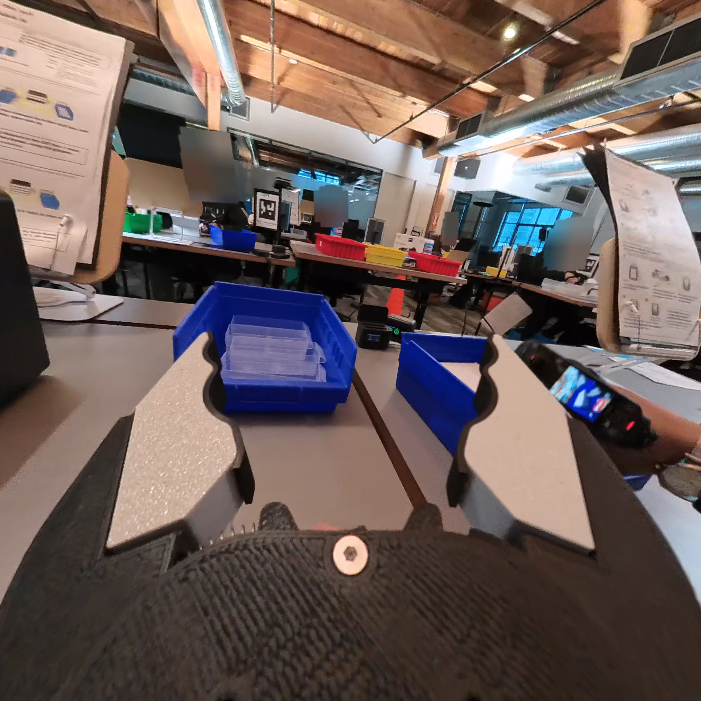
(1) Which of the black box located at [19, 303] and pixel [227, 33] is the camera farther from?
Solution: pixel [227, 33]
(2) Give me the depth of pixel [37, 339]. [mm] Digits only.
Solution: 343
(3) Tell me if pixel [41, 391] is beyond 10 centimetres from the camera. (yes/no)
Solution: yes
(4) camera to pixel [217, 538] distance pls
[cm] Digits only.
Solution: 7.0
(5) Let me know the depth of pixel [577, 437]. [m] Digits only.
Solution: 0.076
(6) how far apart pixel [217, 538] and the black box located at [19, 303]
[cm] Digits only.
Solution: 41.6
